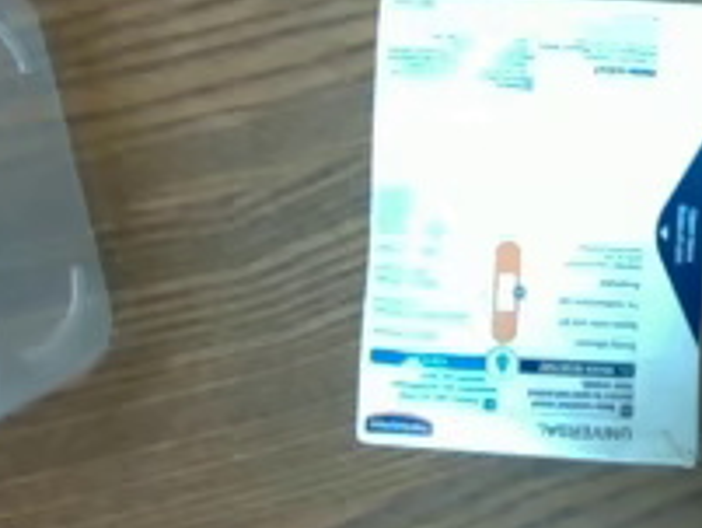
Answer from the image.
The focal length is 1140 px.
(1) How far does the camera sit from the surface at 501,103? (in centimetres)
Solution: 25.9 centimetres
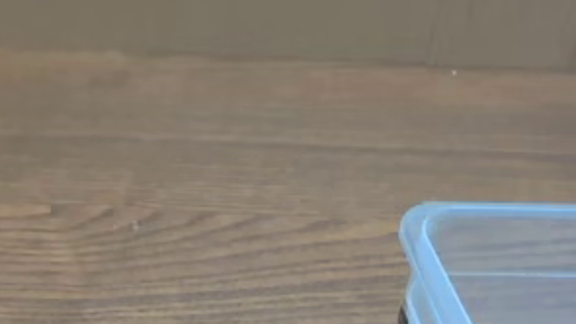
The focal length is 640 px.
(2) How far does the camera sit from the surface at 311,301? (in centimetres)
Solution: 35.0 centimetres
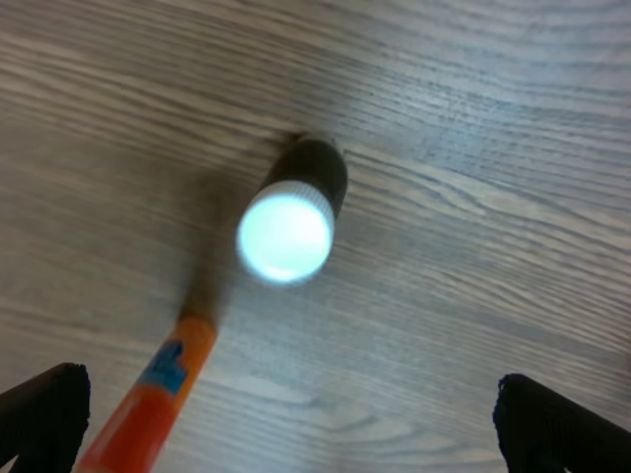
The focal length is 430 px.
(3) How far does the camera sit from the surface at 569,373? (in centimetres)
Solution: 26.3 centimetres
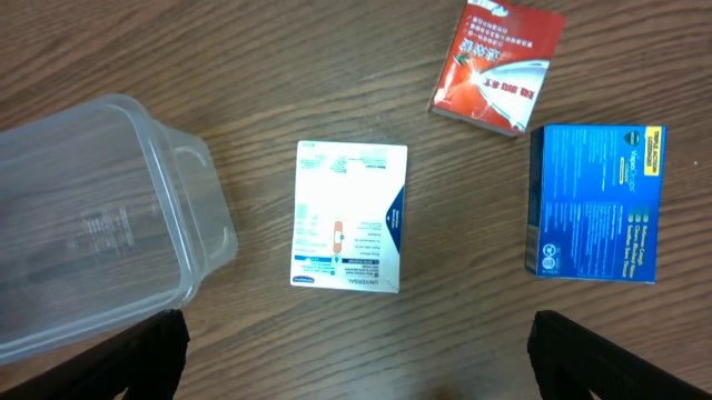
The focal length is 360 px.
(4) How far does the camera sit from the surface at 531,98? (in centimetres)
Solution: 25.7 centimetres
